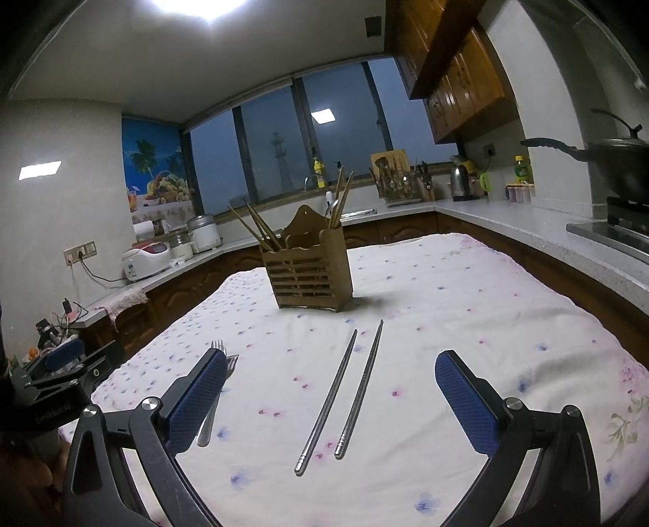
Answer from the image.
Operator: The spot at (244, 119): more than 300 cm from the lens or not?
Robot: No.
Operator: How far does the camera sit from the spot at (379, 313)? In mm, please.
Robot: About 378 mm.
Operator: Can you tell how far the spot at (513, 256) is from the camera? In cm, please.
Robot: 51.6 cm, roughly.
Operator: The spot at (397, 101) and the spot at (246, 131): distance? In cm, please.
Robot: approx 144.8 cm
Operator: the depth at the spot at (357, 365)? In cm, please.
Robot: Somewhere near 27.1 cm.
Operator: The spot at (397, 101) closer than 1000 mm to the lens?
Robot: No.
